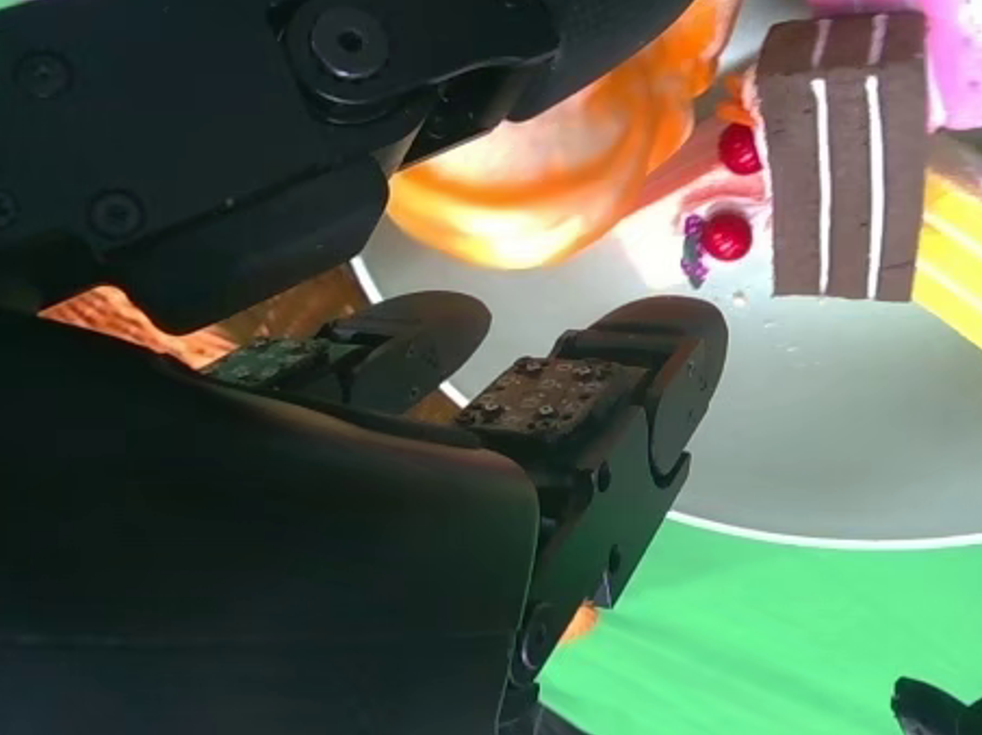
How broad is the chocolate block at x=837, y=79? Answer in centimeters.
3.2 centimeters, roughly.

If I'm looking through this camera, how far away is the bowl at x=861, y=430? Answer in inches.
Maybe 9.6 inches.

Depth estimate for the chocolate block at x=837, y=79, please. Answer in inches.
6.6 inches, roughly.

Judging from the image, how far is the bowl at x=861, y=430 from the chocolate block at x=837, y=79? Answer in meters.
I get 0.117 meters.

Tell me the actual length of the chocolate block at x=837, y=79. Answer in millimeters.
around 64 millimeters

